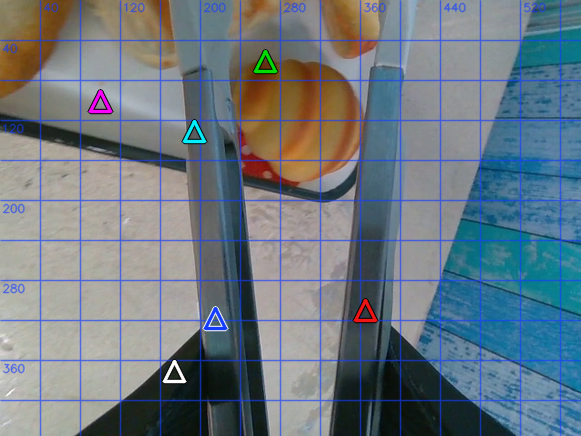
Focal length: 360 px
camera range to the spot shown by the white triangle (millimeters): 70
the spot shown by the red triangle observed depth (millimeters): 79
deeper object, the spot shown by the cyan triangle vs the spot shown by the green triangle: spot shown by the green triangle
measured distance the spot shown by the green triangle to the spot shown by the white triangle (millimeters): 171
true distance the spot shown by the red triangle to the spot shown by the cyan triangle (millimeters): 57
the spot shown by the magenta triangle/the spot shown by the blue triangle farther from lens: spot shown by the magenta triangle
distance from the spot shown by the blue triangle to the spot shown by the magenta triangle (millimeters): 130
